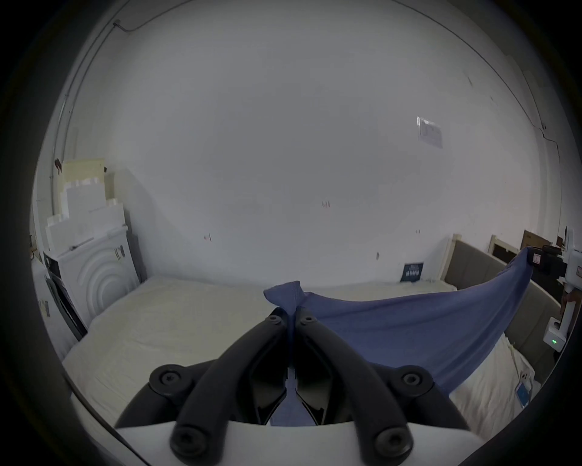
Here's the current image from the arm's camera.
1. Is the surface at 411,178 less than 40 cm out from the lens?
No
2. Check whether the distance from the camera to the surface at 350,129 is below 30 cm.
No
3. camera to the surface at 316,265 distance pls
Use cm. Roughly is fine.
The camera is 94 cm from the surface at 316,265.
